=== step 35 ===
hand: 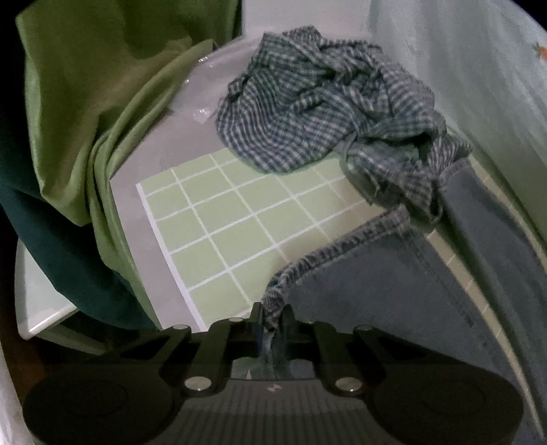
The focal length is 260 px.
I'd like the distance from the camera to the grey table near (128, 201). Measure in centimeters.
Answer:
Around 22 cm
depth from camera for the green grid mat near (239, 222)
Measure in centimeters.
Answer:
Around 23 cm
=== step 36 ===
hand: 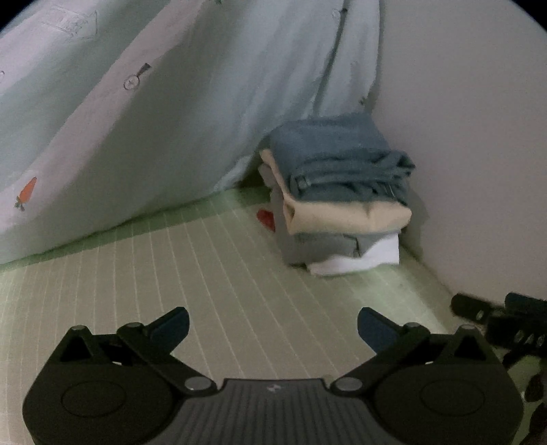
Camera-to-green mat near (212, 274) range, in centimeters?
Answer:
Around 43 cm
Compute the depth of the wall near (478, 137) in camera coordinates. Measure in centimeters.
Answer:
Around 31 cm
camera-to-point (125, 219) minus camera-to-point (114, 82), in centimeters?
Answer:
Around 20 cm
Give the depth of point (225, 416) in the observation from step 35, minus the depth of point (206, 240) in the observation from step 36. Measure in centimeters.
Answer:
-44 cm
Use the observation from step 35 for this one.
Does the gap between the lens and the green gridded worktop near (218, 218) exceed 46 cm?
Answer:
Nope
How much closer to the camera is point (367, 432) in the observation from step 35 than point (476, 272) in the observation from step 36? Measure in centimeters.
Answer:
32 cm
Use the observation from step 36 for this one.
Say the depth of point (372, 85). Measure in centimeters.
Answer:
Around 48 cm
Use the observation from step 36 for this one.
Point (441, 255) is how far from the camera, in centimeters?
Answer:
Around 43 cm
